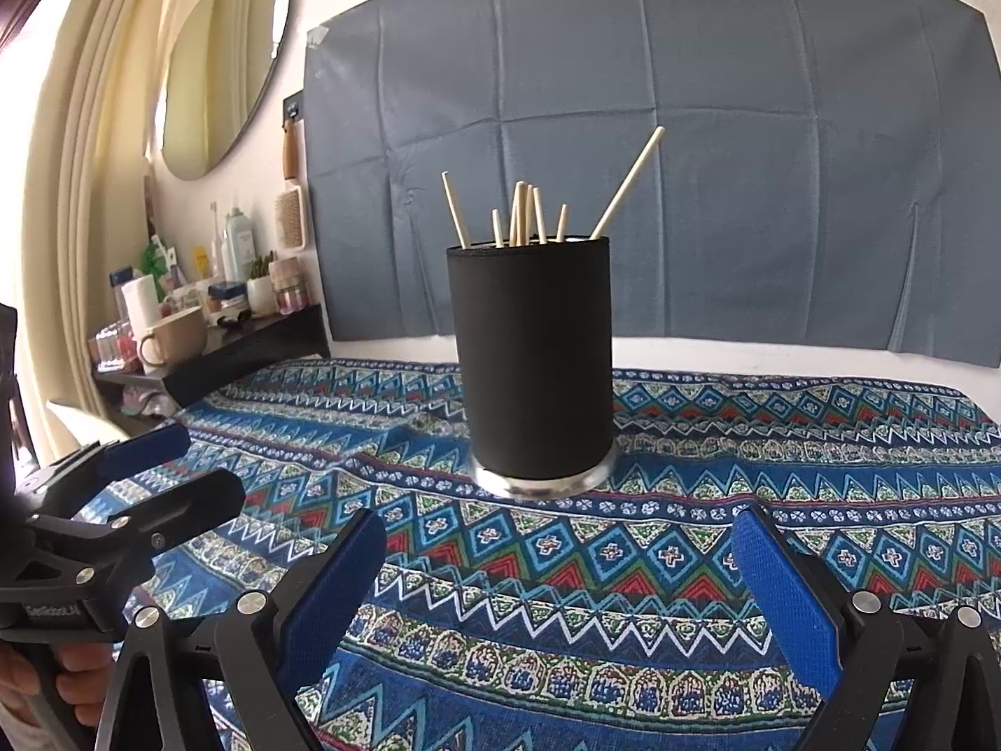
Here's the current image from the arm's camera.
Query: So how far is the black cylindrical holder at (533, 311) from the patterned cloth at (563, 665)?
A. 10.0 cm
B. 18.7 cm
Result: B. 18.7 cm
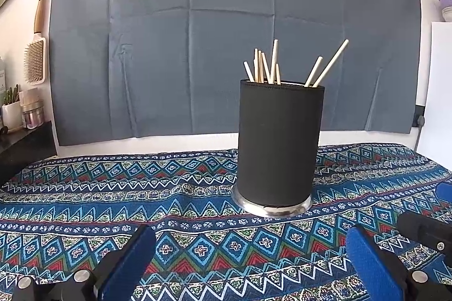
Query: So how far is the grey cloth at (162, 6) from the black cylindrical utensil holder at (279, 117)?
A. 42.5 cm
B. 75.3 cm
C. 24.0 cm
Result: A. 42.5 cm
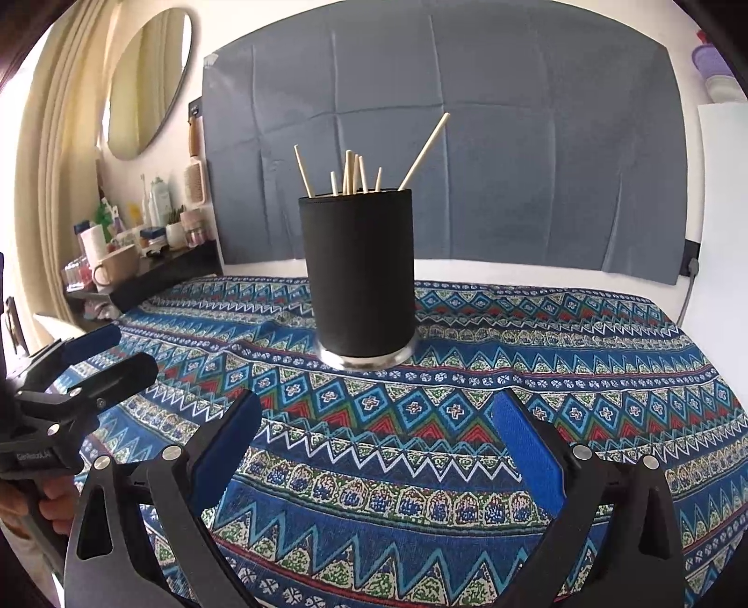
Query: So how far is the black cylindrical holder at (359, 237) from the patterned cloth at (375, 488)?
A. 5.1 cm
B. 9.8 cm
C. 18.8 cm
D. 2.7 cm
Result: C. 18.8 cm
